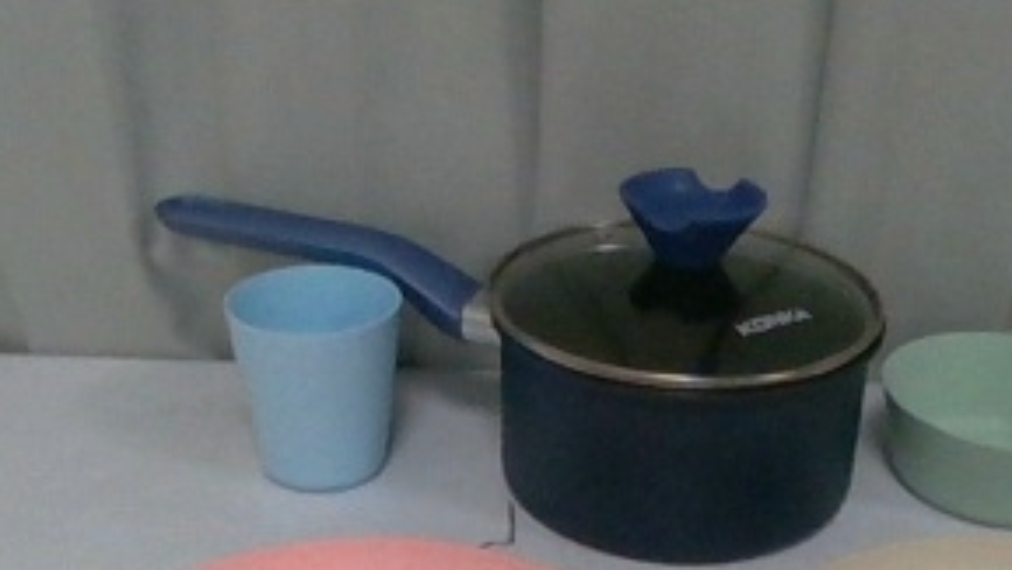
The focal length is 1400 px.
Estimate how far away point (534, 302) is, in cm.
58.6
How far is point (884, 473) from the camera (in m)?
0.646
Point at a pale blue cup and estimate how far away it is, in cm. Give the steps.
Location: (309, 326)
Opposite edges: (313, 267), (313, 487)
Span in the image = 487 − 267 = 220 px
True span ≈ 10.0 cm
Depth = focal length × true span / span in the image = 1400 × 10.0 / 220 = 63.6 cm
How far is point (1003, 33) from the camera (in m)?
0.603
